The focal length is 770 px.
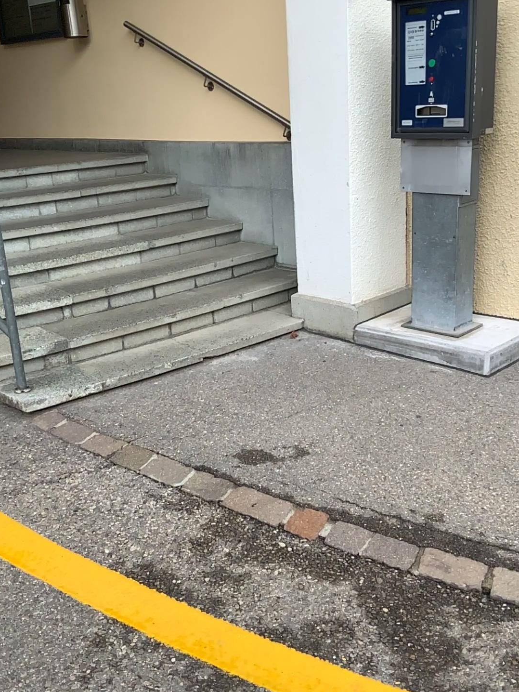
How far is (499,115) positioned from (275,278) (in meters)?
1.68

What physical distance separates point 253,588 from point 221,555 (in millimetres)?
207

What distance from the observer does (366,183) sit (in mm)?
4216

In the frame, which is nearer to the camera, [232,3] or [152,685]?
[152,685]

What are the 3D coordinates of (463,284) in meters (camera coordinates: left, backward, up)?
(-1.04, -3.90, 0.31)

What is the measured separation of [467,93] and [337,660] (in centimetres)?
257

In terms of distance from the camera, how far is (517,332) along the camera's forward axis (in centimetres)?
399

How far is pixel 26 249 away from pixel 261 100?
5.67 ft

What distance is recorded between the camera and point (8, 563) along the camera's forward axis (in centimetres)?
254

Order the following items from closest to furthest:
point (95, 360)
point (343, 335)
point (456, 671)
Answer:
point (456, 671) < point (95, 360) < point (343, 335)

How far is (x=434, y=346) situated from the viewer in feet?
13.0

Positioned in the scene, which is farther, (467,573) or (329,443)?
(329,443)

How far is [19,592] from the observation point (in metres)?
2.40

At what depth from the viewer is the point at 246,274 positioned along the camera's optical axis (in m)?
4.86

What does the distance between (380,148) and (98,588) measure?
2.90m

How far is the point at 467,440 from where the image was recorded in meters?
3.13

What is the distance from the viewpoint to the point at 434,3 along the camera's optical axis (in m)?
3.49

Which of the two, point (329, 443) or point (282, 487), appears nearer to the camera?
point (282, 487)

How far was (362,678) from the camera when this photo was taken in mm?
1982

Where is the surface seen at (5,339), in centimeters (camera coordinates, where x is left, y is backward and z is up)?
(129, -392, 3)

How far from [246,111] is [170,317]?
1.55 m

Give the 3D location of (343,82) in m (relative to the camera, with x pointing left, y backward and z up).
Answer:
(-0.43, -3.87, 1.34)

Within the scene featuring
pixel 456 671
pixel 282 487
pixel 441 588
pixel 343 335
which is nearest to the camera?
pixel 456 671
